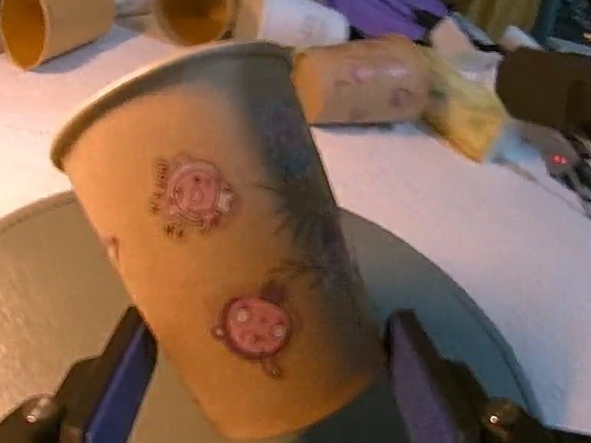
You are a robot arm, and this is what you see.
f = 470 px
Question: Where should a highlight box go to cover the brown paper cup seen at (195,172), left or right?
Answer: Left.

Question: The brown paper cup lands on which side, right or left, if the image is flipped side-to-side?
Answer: Right.

